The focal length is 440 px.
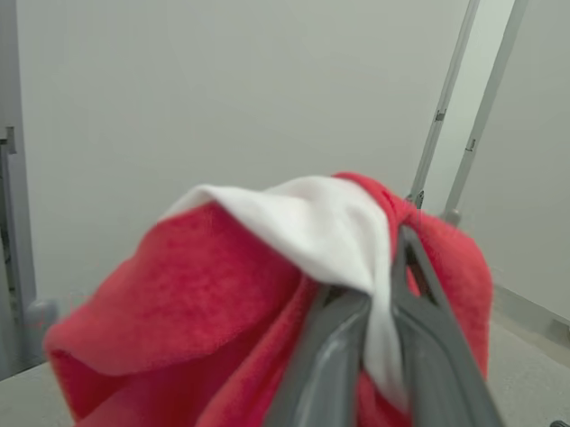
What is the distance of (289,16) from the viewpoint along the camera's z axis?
727mm

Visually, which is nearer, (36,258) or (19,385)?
(19,385)

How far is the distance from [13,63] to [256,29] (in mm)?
321

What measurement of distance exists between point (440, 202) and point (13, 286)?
3.440 ft

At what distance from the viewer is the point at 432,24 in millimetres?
996

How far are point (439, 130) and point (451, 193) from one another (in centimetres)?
21.1

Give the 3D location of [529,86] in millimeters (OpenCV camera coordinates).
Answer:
(574, -301, 947)

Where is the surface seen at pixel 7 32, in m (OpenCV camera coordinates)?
(-0.293, -0.194, 0.520)

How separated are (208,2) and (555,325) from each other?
1.067m

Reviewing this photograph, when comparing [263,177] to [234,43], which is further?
[263,177]

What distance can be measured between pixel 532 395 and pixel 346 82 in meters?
0.657

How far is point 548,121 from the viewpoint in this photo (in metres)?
0.934

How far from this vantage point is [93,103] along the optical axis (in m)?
0.611

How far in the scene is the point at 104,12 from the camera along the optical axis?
1.839 ft

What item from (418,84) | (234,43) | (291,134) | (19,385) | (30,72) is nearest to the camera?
(19,385)

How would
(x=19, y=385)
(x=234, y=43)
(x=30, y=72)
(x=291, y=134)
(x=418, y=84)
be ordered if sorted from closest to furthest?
(x=19, y=385) < (x=30, y=72) < (x=234, y=43) < (x=291, y=134) < (x=418, y=84)

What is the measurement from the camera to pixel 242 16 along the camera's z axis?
2.209ft

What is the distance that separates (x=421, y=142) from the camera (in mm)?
1241

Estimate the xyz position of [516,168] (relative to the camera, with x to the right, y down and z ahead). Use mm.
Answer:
(572, -107, 1021)

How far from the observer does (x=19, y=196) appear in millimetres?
624

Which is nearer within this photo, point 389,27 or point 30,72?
point 30,72

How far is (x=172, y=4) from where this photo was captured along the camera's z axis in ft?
1.971

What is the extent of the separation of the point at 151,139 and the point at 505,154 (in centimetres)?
81.4
